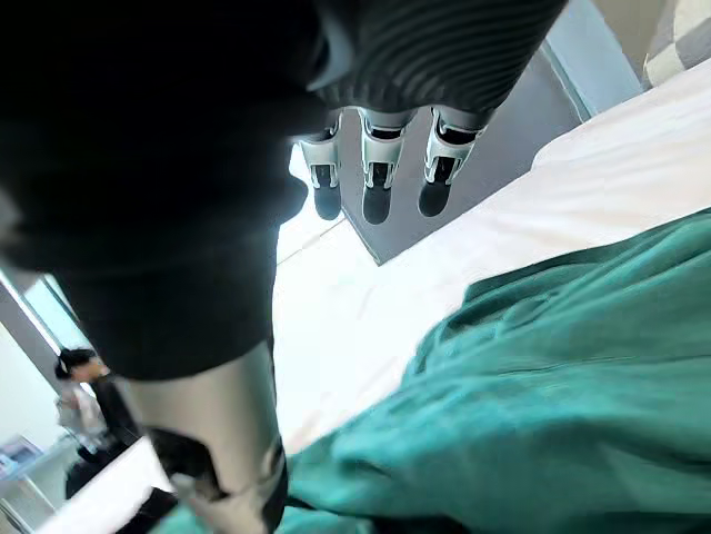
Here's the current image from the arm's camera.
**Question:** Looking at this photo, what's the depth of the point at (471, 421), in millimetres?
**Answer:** 131 millimetres

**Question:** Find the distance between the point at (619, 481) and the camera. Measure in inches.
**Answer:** 3.8 inches

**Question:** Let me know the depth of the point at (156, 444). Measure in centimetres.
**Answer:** 7.5 centimetres

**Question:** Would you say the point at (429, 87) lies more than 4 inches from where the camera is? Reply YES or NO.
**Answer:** NO

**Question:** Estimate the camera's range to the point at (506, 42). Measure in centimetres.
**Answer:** 7.0 centimetres

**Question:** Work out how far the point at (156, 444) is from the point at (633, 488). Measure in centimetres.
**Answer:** 12.9 centimetres

